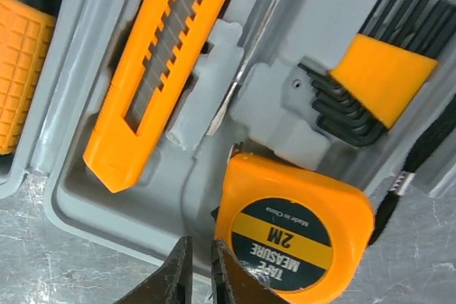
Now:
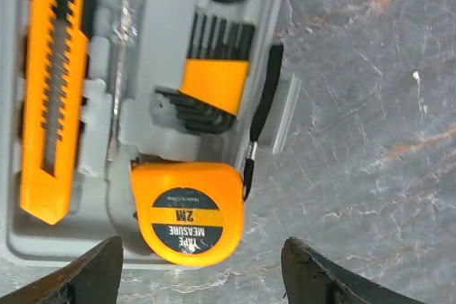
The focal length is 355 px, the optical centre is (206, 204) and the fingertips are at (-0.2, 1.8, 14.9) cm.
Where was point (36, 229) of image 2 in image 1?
[89, 190]
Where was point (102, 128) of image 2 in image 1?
[215, 91]
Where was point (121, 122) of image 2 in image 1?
[241, 90]
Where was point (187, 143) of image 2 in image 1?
[312, 144]
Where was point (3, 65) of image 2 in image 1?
out of view
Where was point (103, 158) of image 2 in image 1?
[203, 130]
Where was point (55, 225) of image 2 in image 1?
[115, 194]
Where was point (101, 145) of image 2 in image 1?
[206, 112]
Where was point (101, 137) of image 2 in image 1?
[210, 102]
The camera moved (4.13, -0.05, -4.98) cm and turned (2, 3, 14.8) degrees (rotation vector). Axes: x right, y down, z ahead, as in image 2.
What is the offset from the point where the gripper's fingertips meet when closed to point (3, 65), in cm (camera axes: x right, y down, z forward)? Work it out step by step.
In image 1: out of view, so can't triangulate
Depth by eye ≈ 15.9 cm
Right of the camera = (x − centre x) × depth ÷ focal length = (3 − 206) × 15.9 ÷ 355 = -9.1 cm
Down from the camera = (y − centre y) × depth ÷ focal length = (65 − 204) × 15.9 ÷ 355 = -6.2 cm
Offset = (right, down, depth) − fingertips = (-9.1, -6.2, 15.9) − (-0.2, 1.8, 14.9) = (-8.9, -8.0, 1.0) cm
Between the fingers? no
